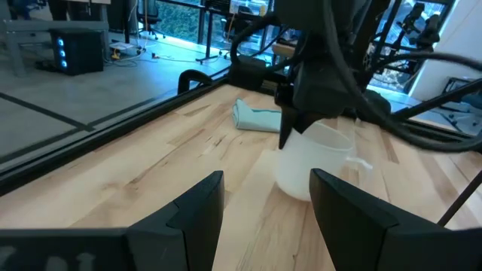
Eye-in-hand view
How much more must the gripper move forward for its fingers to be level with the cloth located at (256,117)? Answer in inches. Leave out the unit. 17.0
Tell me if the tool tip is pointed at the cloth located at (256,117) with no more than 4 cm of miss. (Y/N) N.
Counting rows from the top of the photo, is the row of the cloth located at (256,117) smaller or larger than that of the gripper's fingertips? Smaller.
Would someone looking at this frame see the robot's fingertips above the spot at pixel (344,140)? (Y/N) N.
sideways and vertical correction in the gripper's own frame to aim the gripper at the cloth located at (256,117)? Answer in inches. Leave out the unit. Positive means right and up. (0.7, -3.4)
